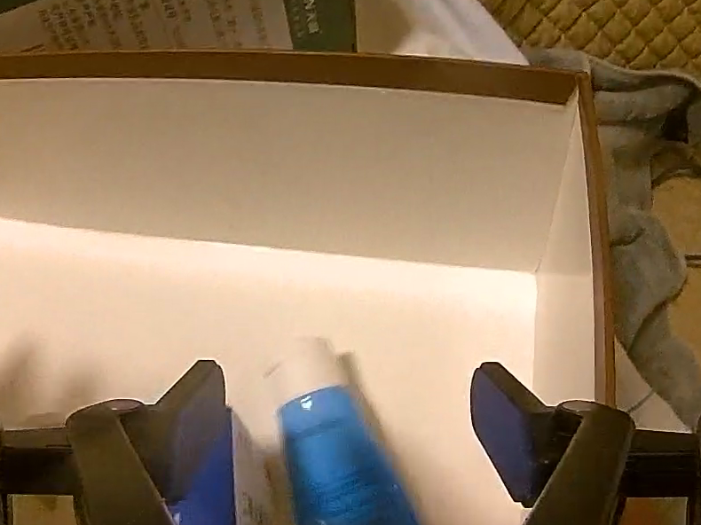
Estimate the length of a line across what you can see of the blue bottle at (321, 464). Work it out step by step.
Physical span ≈ 3.4 cm
Edges: (289, 477), (378, 442)
Apparent span = sqrt((378 - 289)^2 + (477 - 442)^2) = 96 px
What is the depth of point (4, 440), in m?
0.08
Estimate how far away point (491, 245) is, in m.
0.27
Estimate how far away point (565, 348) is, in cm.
19.7
